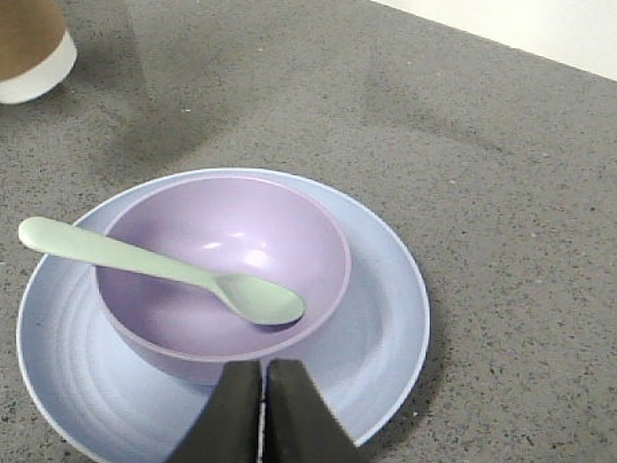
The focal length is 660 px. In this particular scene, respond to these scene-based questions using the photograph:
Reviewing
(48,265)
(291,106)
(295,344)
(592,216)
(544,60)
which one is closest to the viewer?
(295,344)

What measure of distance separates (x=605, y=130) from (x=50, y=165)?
436mm

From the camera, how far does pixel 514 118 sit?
0.561 meters

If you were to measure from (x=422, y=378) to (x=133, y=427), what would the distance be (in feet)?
0.518

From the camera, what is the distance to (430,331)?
397 millimetres

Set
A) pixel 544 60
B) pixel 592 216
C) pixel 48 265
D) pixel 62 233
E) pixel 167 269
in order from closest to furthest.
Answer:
pixel 62 233 → pixel 167 269 → pixel 48 265 → pixel 592 216 → pixel 544 60

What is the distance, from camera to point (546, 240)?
1.505ft

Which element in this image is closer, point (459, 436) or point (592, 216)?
point (459, 436)

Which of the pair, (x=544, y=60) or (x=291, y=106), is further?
(x=544, y=60)

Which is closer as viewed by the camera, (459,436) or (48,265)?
(459,436)

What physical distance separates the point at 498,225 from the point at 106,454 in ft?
0.973

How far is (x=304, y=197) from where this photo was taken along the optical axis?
15.34 inches

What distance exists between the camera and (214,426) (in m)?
0.091

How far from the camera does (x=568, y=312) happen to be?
413 mm

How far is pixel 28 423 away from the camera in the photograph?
343 mm

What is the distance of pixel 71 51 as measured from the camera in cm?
39.8

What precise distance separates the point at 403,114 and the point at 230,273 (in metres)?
0.255

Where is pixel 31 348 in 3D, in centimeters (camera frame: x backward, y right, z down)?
(-34.5, -14.6, 6.2)

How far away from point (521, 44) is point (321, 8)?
201 mm

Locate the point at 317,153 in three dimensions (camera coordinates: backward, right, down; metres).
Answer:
(-0.522, 0.007, -0.060)

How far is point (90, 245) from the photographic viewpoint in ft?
1.122

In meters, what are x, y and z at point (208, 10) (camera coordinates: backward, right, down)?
(-0.695, -0.104, -0.230)

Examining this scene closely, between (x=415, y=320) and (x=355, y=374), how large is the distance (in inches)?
1.75
